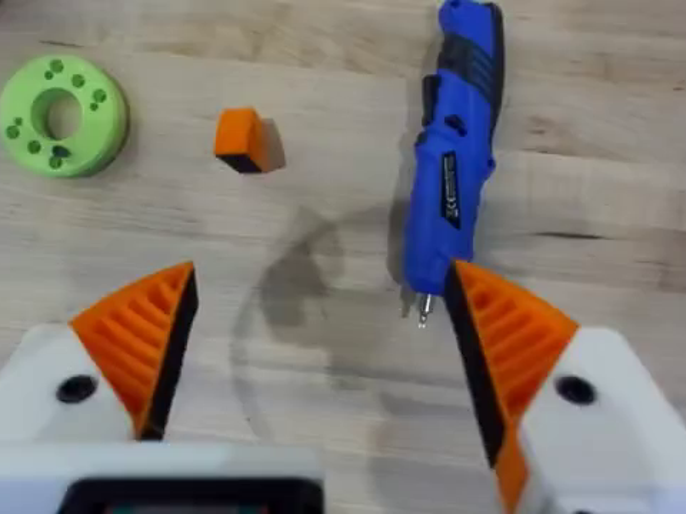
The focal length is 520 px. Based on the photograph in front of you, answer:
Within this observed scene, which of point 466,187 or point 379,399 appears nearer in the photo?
point 466,187

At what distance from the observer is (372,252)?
393 millimetres

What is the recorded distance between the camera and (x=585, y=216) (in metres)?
0.397

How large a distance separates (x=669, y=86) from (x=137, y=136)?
0.396 metres

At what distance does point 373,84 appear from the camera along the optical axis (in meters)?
0.390

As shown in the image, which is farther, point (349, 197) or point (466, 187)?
point (349, 197)

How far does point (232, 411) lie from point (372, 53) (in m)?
0.290

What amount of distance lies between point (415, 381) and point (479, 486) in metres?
0.092

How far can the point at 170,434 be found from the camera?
395mm

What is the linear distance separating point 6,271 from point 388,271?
0.291m

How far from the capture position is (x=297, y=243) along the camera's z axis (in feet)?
1.285

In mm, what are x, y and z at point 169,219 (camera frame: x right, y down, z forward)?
(-132, -29, 389)

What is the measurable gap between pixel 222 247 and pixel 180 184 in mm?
57

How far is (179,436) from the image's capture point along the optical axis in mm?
394

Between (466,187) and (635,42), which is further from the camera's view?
(635,42)

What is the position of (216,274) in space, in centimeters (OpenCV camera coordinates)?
(-9.6, 1.4, 39.1)

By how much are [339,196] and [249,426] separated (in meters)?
0.187

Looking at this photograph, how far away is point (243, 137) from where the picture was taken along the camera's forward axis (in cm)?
30.8

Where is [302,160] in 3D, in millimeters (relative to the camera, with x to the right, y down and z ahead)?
(-31, -72, 390)

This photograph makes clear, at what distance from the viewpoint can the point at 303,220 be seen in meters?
0.391

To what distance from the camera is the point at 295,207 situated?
1.283ft
